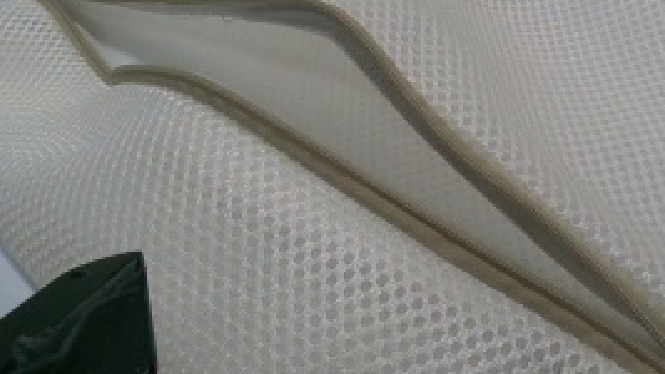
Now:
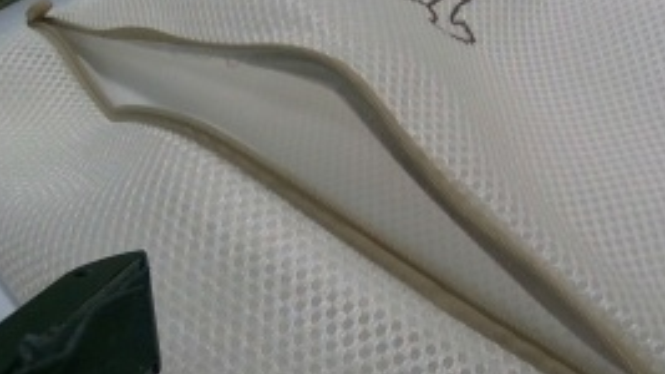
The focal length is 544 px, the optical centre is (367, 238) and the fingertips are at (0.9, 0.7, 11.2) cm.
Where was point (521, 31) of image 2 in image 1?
out of view
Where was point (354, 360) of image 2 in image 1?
[356, 310]
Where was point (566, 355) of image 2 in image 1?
[575, 303]
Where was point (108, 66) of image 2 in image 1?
[105, 31]
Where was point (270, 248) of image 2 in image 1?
[268, 200]
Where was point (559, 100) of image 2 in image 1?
[566, 51]
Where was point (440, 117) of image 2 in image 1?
[442, 64]
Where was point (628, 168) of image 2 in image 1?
[639, 116]
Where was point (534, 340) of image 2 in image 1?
[541, 288]
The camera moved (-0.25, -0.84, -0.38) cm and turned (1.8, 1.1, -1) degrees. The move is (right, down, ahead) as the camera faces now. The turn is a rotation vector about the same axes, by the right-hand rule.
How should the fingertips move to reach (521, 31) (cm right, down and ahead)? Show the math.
In image 1: out of view, so can't triangulate
Estimated depth ≈ 21.9 cm
Right of the camera = (x − centre x) × depth ÷ focal length = (521 − 367) × 21.9 ÷ 544 = 6.2 cm
Down from the camera = (y − centre y) × depth ÷ focal length = (31 − 238) × 21.9 ÷ 544 = -8.3 cm
From the fingertips = (right, down, depth) − fingertips = (6.2, -8.3, 21.9) − (0.9, 0.7, 11.2) = (5.3, -9.0, 10.7) cm
Would closing now pinch that exact spot? no
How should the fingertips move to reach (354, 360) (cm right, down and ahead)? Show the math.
In image 1: (356, 310)
Lens distortion: small
With the camera's turn undone = (356, 310) rotated by (-1.8, -1.1, 1) degrees = (344, 327)
Shift in y = 327 − 360 = -33 px
Pixels from centre = 327 − 238 = 89 px
Depth = (focal length × move down − pixels from centre × move ahead) ÷ shift = (544 × (-0.84) − 89 × (-0.38)) ÷ (-33) = (-456.96 − (-33.82)) ÷ (-33) = -423.14 ÷ (-33) = 12.8 cm
Right of the camera = (x − centre x) × depth ÷ focal length = (354 − 367) × 12.8 ÷ 544 = -0.3 cm
Down from the camera = (y − centre y) × depth ÷ focal length = (360 − 238) × 12.8 ÷ 544 = 2.9 cm
From the fingertips = (right, down, depth) − fingertips = (-0.3, 2.9, 12.8) − (0.9, 0.7, 11.2) = (-1.2, 2.2, 1.6) cm
Would closing now pinch that exact spot? no
